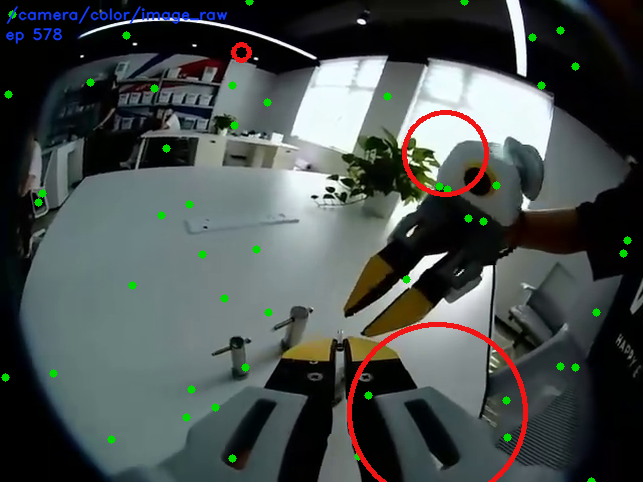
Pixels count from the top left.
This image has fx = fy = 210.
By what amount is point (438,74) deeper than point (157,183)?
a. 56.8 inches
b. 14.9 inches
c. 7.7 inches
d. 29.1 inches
a
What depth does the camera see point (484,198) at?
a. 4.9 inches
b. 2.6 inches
a
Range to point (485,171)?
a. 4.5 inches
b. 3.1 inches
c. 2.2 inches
a
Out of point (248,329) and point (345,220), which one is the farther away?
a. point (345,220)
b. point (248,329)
a
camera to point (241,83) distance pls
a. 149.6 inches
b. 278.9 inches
a
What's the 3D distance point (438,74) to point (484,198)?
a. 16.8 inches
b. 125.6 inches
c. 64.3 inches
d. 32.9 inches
b
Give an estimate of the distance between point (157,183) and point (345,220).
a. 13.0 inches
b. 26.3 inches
b
